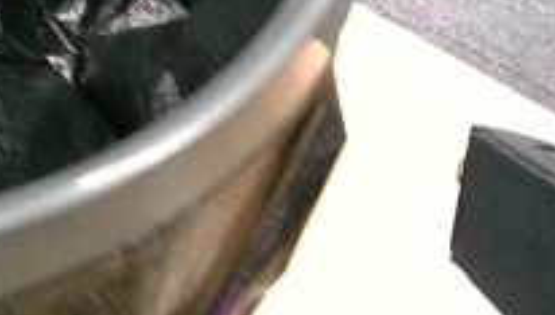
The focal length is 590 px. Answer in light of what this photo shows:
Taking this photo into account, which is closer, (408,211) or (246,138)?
(246,138)

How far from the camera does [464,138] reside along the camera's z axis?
47.5 centimetres

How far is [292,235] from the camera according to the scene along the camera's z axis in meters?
0.195

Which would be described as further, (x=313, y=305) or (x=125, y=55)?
(x=313, y=305)

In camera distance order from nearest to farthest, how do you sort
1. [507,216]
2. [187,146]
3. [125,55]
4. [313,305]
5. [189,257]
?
[507,216] < [187,146] < [189,257] < [125,55] < [313,305]

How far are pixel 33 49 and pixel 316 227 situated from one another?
0.234 m

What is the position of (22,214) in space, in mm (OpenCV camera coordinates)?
(-45, 10, 98)

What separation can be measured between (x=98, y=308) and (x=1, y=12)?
167mm

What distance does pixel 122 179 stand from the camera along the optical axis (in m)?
0.115

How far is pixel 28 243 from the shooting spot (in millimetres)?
104

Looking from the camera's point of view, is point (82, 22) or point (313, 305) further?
point (313, 305)

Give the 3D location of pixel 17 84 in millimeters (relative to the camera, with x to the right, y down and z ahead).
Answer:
(-96, -27, 204)

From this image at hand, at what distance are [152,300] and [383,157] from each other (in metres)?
0.326

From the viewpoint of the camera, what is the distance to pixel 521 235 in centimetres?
9.0

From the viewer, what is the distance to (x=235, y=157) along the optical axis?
0.137 meters

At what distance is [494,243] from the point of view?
0.096 metres

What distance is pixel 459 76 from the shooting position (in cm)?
51.3

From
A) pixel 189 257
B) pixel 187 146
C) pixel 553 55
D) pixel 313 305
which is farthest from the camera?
pixel 553 55

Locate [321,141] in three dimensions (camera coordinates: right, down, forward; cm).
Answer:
(1.3, -0.5, 19.0)

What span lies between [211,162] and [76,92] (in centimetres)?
13.4

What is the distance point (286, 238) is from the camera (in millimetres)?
193

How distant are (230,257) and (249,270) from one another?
0.44 inches

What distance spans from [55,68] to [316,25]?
0.566ft
